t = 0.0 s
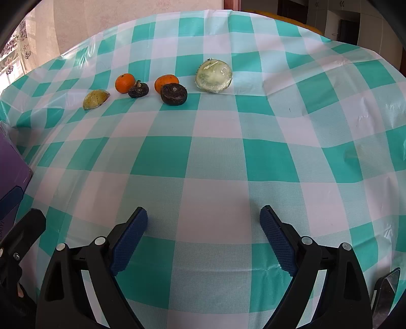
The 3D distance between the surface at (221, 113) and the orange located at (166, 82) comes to 10.5 cm.
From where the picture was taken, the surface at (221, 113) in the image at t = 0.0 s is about 20.5 cm away.
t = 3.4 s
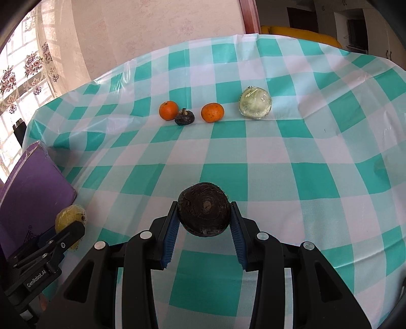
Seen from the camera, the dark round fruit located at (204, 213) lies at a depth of 10.7 cm.
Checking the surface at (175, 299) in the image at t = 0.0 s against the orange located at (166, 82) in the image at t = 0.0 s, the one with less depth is the surface at (175, 299) in the image at t = 0.0 s.
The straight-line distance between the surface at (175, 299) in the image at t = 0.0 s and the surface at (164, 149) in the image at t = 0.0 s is 14.3 cm.
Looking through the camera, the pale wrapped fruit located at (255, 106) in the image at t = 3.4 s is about 24.8 cm away.
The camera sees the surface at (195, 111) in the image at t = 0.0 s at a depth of 20.7 cm.
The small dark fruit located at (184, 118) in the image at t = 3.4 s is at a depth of 28.2 cm.
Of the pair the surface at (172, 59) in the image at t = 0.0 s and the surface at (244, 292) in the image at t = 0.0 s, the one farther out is the surface at (172, 59) in the image at t = 0.0 s.
